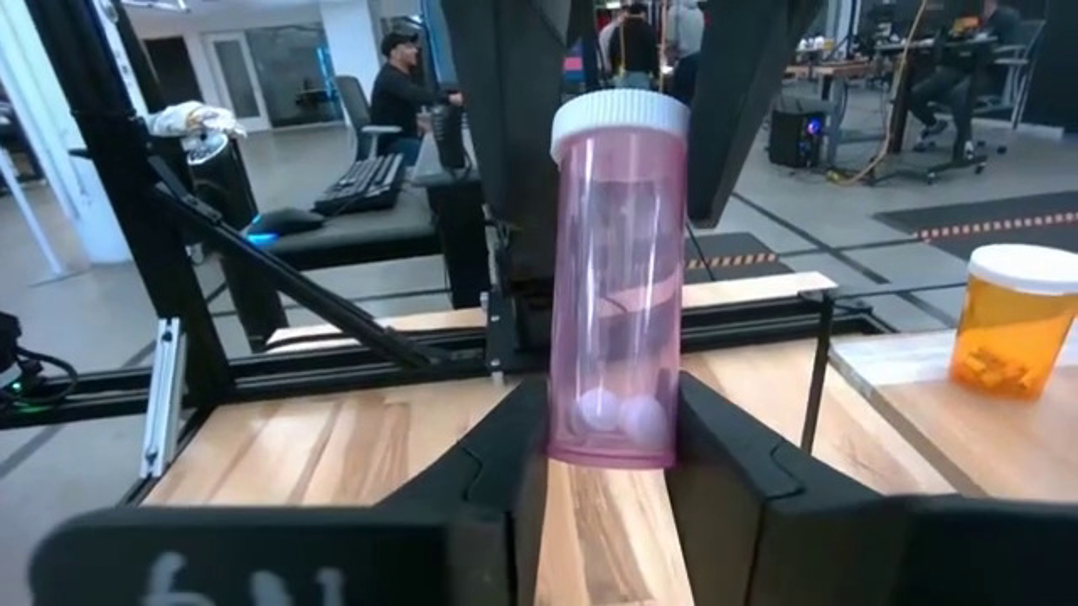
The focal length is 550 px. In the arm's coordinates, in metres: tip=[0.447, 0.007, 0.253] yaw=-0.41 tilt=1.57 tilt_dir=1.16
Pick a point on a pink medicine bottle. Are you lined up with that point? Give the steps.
Pink medicine bottle: at (615, 288)
Spot straight below the gripper: (600, 397)
Gap right in the image ≈ 0.004 m
Gap up in the image ≈ -0.009 m, after correcting for the viewing angle (in raw pixels, the point is above the landing spot)
Image right, in the arm's axes = (cos(yaw), sin(yaw)) = (cos(-0.41), sin(-0.41)) = (0.917, -0.399)
Image up, in the arm's axes = (-sin(yaw), cos(yaw)) = (0.399, 0.917)
Move = gap right × image right + gap up × image up = 0.004 × (0.917, -0.399) + (-0.009) × (0.399, 0.917) = (0.000, -0.010) m
Goal = tip + move = (0.447, 0.007) + (0.000, -0.010) = (0.447, -0.003) m
Distance to move = √(0.000² + (-0.010)²) = 0.010 m
Lined up (within 0.02 m)? 0.010 < 0.02, so yes
